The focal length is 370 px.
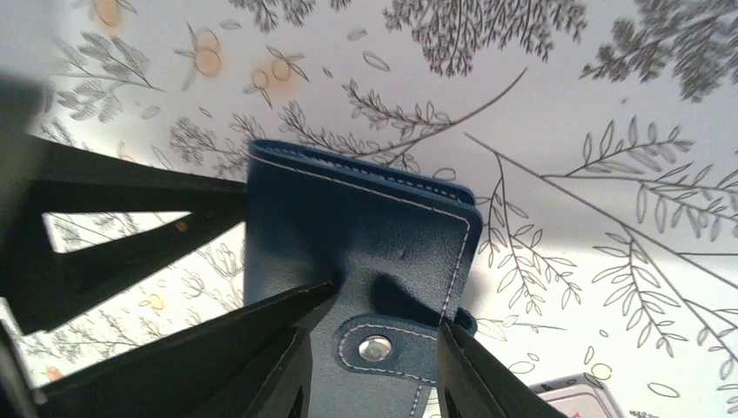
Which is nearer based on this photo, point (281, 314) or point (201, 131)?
point (281, 314)

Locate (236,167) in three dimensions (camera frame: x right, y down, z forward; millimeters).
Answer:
(-51, -17, 141)

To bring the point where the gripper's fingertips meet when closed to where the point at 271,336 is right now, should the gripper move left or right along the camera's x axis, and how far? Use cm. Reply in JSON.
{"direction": "left", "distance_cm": 2.6}

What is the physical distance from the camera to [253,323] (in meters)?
0.087

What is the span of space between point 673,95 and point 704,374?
79 mm

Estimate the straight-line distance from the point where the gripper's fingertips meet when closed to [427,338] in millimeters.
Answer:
23

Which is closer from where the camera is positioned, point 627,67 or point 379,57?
point 627,67

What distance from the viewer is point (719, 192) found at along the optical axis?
0.297ft

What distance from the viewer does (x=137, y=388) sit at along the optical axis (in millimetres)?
61

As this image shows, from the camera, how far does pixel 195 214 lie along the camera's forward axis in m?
0.131

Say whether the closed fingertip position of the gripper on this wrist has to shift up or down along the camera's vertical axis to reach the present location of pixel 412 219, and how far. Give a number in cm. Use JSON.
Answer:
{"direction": "up", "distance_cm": 3.2}

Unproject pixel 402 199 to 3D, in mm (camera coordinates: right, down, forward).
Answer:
(9, -3, 105)

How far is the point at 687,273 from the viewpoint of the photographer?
0.323ft

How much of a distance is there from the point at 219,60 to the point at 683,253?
0.152 meters

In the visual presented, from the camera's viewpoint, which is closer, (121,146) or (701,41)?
(701,41)

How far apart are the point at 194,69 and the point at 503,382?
13.7cm

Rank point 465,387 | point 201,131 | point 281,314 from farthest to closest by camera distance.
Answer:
1. point 201,131
2. point 281,314
3. point 465,387

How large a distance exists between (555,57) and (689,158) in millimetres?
41

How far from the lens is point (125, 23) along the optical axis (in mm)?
138

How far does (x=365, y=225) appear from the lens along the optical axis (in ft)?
0.363

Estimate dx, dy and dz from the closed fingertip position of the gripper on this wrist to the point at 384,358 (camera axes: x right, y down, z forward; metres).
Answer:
(0.002, 0.012, 0.022)

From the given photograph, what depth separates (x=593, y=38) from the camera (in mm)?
89

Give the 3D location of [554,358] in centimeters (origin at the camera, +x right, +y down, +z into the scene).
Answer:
(6.0, 4.7, 12.0)

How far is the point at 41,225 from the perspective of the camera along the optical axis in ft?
0.303

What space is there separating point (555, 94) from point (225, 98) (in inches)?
4.19

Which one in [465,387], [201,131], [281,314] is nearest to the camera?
[465,387]

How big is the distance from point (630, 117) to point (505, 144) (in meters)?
0.030
